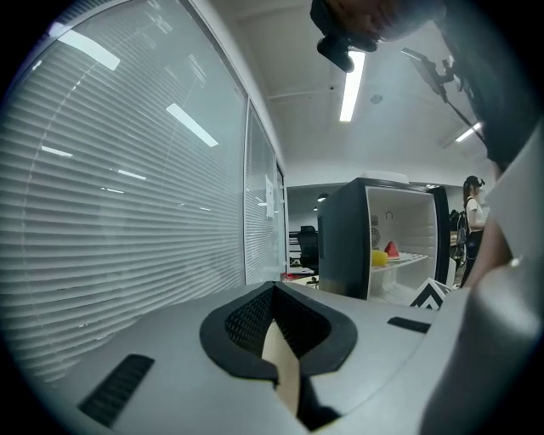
The nearer to the camera, of the small black fridge at x=344, y=242 and point x=258, y=168, is the small black fridge at x=344, y=242.
Depth-wise, point x=240, y=271 exceeds point x=192, y=272 by 359mm.
Relative to the camera, point x=312, y=181 sits at a depth of 2749mm.
Of point x=233, y=172 and point x=269, y=161, the more distant from the viewpoint is point x=269, y=161.
In this image, the depth of point x=169, y=195 is roughly 361mm.
